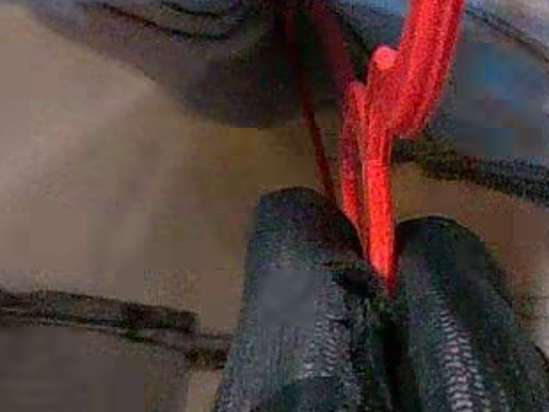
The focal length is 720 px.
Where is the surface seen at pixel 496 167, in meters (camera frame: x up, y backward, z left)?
(0.007, -0.136, -0.043)

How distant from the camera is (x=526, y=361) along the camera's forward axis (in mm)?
63

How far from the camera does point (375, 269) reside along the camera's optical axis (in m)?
0.075

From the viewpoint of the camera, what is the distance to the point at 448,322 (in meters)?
0.066

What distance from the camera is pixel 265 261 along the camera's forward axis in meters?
0.075

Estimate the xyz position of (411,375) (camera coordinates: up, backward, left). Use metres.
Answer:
(-0.015, -0.065, -0.012)

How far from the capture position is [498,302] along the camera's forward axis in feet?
0.227

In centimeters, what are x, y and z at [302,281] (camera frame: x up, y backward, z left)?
(-0.7, -7.0, -0.3)

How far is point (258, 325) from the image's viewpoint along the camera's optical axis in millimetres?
67

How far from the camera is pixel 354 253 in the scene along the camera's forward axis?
2.94 inches

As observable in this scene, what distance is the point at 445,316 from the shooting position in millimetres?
67

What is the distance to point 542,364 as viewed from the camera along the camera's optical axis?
6.4 cm

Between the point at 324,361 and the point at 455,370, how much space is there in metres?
0.011
